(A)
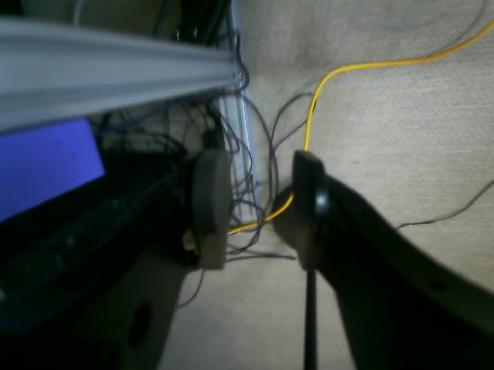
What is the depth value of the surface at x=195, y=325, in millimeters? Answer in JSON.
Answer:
{"estimate_mm": 1115}
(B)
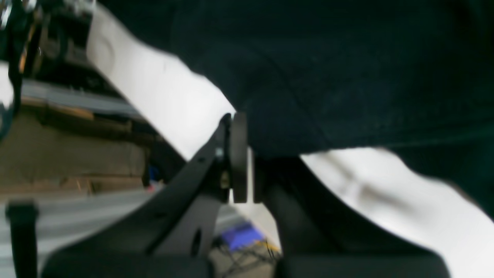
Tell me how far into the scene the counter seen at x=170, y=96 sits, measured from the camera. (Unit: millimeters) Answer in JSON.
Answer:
{"estimate_mm": 328}
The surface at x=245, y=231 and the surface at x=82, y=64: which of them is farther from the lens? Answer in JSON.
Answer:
{"estimate": "surface at x=82, y=64"}
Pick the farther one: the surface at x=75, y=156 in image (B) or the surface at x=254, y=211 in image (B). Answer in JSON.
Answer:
{"estimate": "surface at x=75, y=156 in image (B)"}
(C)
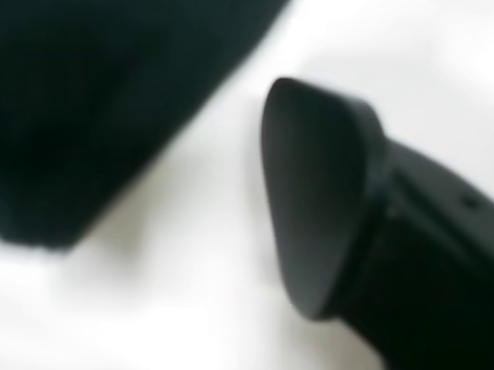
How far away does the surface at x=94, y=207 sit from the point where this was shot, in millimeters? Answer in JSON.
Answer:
{"estimate_mm": 192}
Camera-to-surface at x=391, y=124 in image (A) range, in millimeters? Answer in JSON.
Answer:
{"estimate_mm": 667}
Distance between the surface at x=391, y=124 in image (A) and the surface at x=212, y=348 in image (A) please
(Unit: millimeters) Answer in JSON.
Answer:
{"estimate_mm": 1056}
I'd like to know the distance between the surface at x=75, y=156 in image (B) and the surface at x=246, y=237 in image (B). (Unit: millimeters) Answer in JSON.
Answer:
{"estimate_mm": 831}
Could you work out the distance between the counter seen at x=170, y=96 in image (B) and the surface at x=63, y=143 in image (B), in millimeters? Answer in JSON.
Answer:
{"estimate_mm": 786}
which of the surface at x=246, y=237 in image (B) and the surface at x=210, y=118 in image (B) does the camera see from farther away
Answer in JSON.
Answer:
{"estimate": "surface at x=246, y=237 in image (B)"}
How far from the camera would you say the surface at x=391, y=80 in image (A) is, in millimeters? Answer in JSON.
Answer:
{"estimate_mm": 634}
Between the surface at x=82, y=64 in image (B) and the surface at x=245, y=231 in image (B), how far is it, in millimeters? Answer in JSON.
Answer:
{"estimate_mm": 1243}
